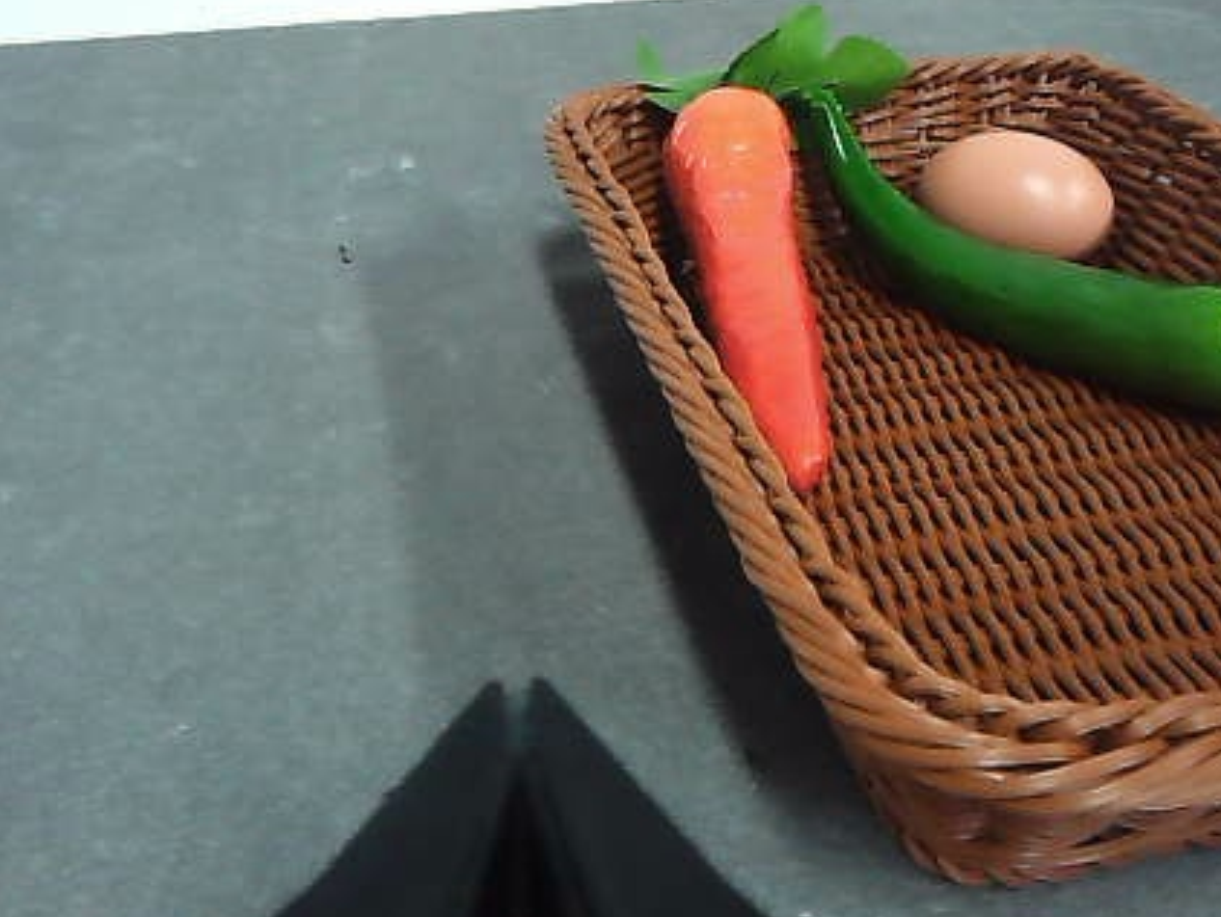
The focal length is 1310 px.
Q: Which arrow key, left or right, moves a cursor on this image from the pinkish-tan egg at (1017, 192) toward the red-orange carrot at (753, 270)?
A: left
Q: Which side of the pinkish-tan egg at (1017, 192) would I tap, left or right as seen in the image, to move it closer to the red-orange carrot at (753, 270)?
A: right
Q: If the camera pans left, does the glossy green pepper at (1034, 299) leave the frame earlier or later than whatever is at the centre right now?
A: earlier
